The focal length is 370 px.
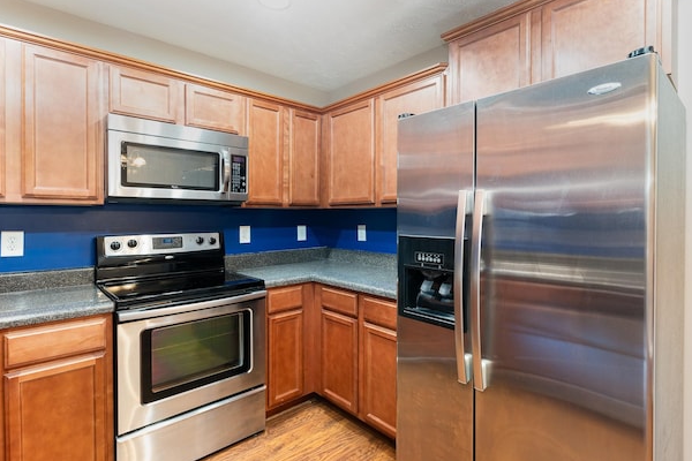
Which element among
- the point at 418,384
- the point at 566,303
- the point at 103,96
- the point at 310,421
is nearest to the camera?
the point at 566,303

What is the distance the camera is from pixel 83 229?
2235 mm

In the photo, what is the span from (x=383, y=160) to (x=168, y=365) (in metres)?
1.79

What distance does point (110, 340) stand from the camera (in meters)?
1.76

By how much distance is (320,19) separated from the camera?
217 cm

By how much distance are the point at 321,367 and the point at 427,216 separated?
58.6 inches

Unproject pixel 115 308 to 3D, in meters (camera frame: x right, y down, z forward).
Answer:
(-1.10, 0.37, 1.76)

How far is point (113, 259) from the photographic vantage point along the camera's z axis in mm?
2264

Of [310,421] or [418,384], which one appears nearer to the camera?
[418,384]

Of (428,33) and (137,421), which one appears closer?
(137,421)

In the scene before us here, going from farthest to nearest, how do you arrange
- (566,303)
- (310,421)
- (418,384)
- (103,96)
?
(310,421), (103,96), (418,384), (566,303)

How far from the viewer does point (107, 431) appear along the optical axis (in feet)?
5.78

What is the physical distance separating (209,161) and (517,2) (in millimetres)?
1898

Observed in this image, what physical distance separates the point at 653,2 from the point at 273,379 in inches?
104

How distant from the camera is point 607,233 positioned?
44.6 inches

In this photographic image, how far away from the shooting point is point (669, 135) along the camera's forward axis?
4.05ft

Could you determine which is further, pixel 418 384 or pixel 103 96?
pixel 103 96

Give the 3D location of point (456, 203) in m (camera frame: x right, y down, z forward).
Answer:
(0.46, -0.11, 1.54)

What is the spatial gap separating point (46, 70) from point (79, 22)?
1.80ft

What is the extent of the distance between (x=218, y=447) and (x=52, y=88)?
2123 millimetres

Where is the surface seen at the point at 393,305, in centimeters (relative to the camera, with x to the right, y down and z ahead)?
(27, 42, 205)

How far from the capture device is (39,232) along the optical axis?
6.93 feet

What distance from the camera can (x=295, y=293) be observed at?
250 centimetres
